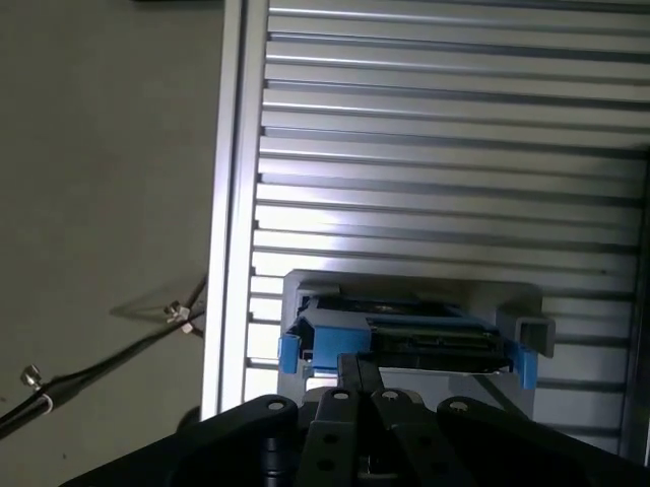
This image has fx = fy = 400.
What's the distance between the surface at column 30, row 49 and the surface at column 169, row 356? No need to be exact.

About 102 cm

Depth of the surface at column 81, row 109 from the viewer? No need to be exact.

About 119 cm

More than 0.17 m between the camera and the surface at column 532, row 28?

Yep

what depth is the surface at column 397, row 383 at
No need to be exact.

About 34 cm

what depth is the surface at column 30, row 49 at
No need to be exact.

About 121 cm

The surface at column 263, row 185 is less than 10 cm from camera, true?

Nope

